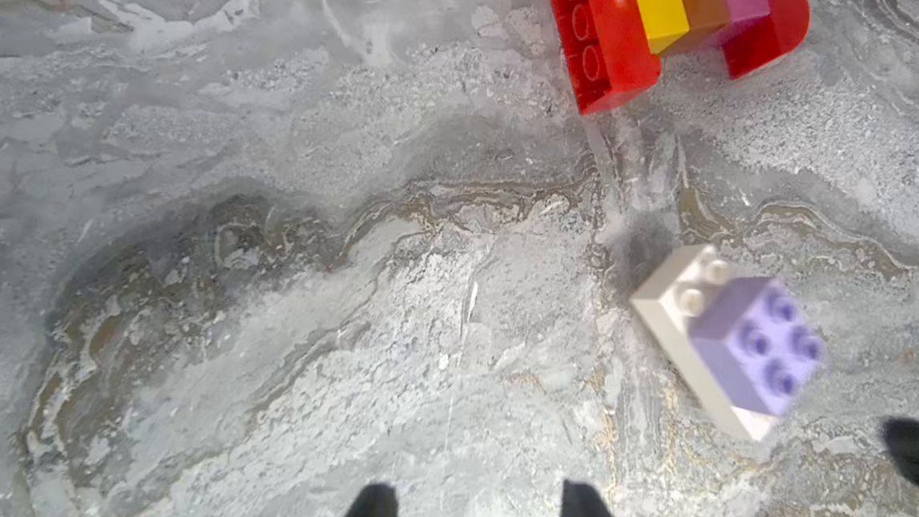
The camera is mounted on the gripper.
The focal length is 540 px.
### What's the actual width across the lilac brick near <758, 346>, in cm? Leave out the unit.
3.6

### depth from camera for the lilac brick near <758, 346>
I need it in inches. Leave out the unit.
7.3

